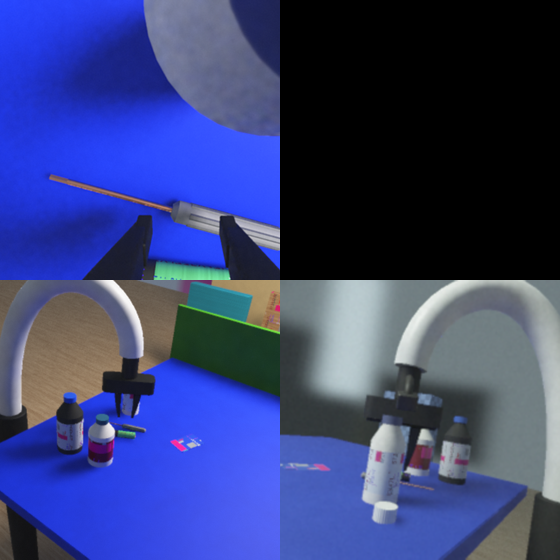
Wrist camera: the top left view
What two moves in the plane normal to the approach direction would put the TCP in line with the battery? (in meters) left 0.002 and down 0.045
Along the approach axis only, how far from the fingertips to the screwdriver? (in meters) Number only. 0.019
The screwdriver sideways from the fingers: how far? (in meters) right 0.008
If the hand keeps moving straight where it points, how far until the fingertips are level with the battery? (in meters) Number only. 0.021
